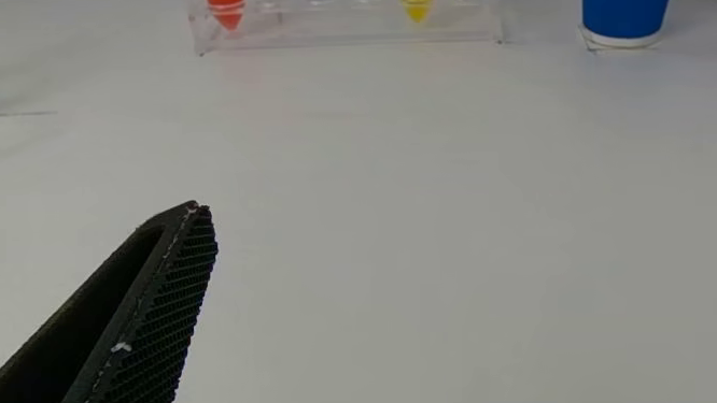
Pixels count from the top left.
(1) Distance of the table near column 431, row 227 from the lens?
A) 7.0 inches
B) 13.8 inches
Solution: B
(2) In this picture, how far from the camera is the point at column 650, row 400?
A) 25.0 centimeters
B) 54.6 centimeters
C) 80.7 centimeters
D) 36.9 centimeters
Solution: A
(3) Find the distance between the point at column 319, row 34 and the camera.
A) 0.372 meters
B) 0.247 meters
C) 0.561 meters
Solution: C
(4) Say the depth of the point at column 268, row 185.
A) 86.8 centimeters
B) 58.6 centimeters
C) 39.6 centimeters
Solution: C
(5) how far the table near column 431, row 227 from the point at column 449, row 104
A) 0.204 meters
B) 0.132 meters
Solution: B
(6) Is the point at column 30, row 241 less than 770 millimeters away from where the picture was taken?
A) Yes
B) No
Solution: A
